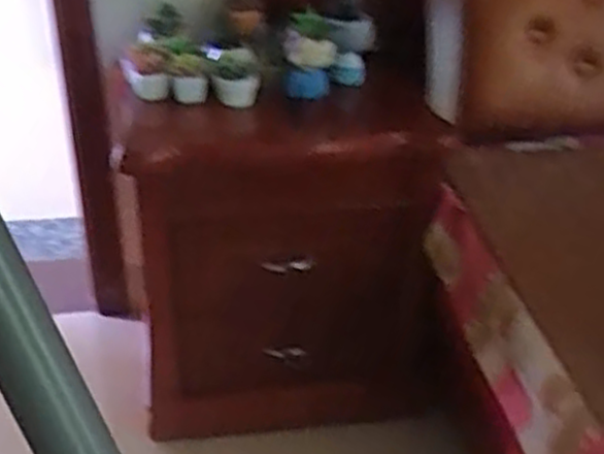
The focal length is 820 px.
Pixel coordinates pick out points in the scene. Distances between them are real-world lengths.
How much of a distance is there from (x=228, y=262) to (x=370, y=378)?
0.316m

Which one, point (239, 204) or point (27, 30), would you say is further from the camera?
point (27, 30)

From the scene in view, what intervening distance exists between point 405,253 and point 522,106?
487 mm

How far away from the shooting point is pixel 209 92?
1326 mm

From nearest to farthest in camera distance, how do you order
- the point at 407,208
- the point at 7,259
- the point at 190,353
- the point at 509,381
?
the point at 7,259 → the point at 509,381 → the point at 407,208 → the point at 190,353

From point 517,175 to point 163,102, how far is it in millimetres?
654

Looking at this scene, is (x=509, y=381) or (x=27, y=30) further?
(x=27, y=30)

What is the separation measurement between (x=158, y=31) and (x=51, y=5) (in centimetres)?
24.3

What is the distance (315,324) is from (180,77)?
470 millimetres

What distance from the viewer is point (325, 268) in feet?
4.434

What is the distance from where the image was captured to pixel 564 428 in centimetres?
96.1

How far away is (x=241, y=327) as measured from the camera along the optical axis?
1417 mm

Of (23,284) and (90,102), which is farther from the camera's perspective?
(90,102)

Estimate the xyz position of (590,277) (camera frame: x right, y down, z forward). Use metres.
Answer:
(0.530, 0.093, 1.519)

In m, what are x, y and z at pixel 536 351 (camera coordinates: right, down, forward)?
(0.295, 0.157, 1.032)

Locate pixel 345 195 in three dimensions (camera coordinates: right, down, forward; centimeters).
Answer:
(6.8, -4.9, 128.4)

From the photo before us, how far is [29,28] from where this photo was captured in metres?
1.510

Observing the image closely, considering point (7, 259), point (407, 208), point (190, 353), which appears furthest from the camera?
point (190, 353)

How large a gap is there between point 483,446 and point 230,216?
1.801 feet

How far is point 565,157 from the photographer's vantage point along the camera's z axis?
151.3 centimetres

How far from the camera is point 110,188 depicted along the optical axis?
5.310 feet

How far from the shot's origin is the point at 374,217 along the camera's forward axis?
4.249 ft

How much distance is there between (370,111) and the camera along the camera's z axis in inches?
56.13
